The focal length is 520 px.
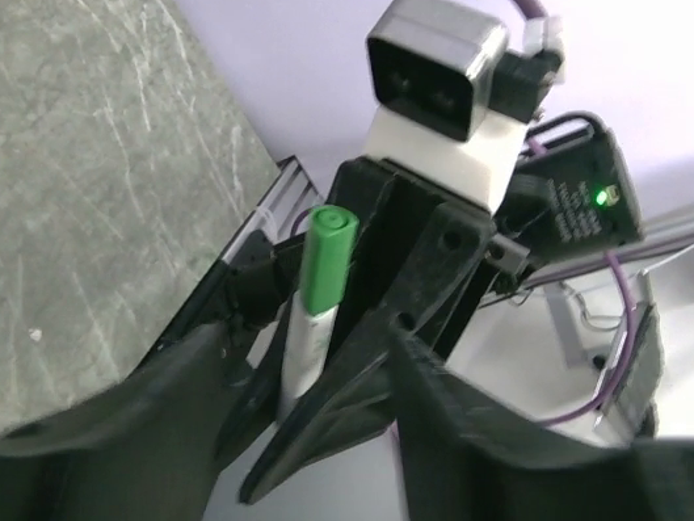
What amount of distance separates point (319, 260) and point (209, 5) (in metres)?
0.64

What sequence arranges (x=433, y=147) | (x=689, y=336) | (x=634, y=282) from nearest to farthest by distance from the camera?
(x=433, y=147) < (x=634, y=282) < (x=689, y=336)

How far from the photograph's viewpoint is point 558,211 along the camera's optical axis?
9.41 inches

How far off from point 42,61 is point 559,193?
408 mm

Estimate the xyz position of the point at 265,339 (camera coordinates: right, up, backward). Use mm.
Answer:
(-85, -82, -531)

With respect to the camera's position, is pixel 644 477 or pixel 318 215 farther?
pixel 318 215

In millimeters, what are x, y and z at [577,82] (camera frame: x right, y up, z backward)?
(284, 219, -646)

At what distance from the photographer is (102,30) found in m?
0.49

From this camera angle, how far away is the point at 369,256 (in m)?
0.20

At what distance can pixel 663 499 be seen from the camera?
0.04 metres

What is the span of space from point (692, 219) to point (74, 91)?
72.5cm

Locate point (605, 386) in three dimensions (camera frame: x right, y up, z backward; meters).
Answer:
(0.282, -0.138, -0.564)

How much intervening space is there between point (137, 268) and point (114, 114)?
0.15 metres

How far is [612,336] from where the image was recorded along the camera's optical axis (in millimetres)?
769

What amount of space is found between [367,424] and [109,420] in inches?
5.82

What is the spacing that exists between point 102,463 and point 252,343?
0.46m

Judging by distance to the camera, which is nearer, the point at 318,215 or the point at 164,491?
the point at 164,491

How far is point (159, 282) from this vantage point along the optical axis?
1.465ft

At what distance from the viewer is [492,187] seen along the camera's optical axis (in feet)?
0.63

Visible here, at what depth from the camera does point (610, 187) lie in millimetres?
228

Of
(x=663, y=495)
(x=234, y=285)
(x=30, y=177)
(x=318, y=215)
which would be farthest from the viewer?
(x=234, y=285)

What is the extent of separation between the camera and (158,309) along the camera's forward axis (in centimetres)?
43.5

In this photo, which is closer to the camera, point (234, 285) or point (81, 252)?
point (81, 252)
